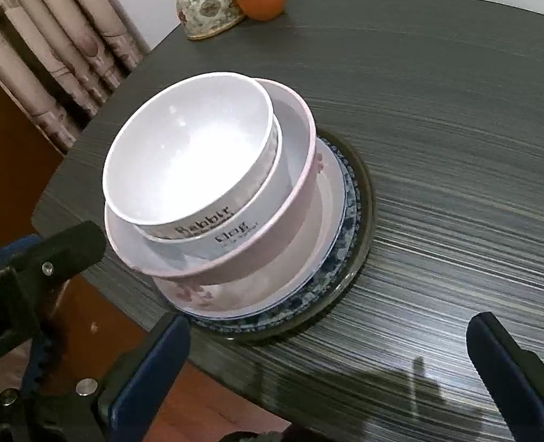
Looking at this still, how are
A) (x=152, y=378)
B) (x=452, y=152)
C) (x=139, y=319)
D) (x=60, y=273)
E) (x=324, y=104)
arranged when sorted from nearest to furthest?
1. (x=152, y=378)
2. (x=60, y=273)
3. (x=452, y=152)
4. (x=139, y=319)
5. (x=324, y=104)

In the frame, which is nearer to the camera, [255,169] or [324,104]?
[255,169]

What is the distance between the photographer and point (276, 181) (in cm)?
17.3

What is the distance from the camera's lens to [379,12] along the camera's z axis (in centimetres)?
38.8

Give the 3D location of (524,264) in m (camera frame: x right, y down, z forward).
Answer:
(0.190, 0.035, 0.196)

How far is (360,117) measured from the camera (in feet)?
1.016

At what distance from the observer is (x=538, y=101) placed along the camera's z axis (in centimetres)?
24.5

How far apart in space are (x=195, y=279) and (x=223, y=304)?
45 mm

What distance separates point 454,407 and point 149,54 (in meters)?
0.689

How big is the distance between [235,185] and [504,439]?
0.243m

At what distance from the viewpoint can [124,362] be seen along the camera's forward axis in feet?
0.266

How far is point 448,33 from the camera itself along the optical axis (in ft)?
1.071

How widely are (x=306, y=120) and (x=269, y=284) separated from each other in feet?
0.346

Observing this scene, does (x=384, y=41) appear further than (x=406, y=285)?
Yes

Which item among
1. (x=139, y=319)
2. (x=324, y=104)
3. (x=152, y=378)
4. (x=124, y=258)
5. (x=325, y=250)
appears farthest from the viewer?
(x=324, y=104)

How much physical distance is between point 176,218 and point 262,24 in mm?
439

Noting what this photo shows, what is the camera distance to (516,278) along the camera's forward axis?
19.4 centimetres

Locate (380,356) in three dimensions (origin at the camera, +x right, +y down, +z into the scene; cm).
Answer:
(7.5, 9.8, 21.4)

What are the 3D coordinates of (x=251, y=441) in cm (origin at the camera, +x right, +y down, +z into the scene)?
(-2.4, 18.0, 22.7)

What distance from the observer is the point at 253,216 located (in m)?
0.168

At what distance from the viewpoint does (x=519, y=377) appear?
0.200 feet

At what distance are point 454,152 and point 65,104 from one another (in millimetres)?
977
